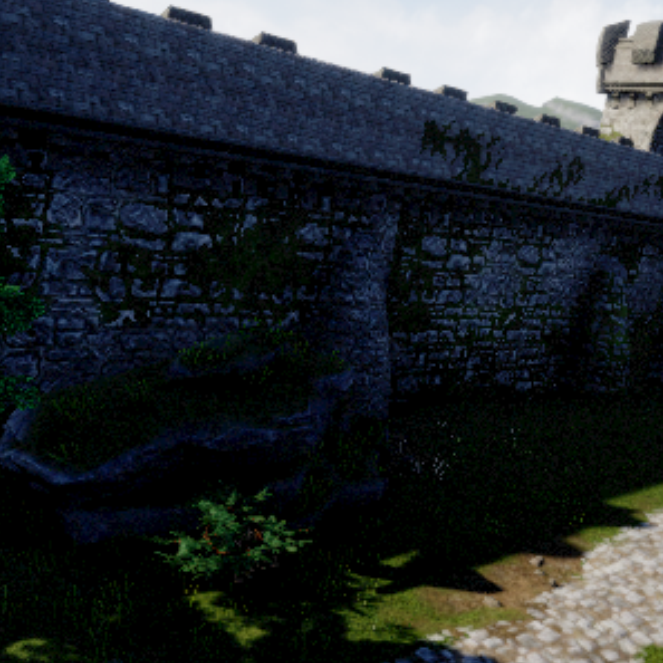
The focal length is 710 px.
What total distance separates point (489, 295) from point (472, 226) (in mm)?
2960

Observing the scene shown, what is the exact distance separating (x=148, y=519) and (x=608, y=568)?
9749 mm

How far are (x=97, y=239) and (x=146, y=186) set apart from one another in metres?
1.80

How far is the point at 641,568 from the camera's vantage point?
50.0 feet

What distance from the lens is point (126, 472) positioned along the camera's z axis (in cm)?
1367

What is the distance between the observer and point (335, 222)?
21718mm

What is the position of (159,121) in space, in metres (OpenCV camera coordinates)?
(-4.04, -5.05, 17.54)

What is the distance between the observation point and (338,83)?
19911 millimetres

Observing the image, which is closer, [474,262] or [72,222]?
[72,222]

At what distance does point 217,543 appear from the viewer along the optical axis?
12570 mm

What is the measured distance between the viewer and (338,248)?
868 inches

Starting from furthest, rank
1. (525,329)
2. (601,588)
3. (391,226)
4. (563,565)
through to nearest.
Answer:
(525,329)
(391,226)
(563,565)
(601,588)

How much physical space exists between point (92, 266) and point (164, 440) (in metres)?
6.06

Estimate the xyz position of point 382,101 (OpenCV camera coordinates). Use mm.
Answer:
(1589, -6747, 20889)

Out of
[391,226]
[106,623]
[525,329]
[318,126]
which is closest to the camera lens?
[106,623]

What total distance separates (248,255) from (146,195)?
132 inches

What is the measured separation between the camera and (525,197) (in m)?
25.4

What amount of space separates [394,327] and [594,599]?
12.1 m

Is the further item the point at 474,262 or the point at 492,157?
the point at 474,262

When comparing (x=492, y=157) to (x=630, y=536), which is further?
(x=492, y=157)

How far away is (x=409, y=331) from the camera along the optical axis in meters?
24.6

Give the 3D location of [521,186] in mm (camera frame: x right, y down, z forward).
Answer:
(6867, -5200, 25080)

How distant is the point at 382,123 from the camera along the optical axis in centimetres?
2109
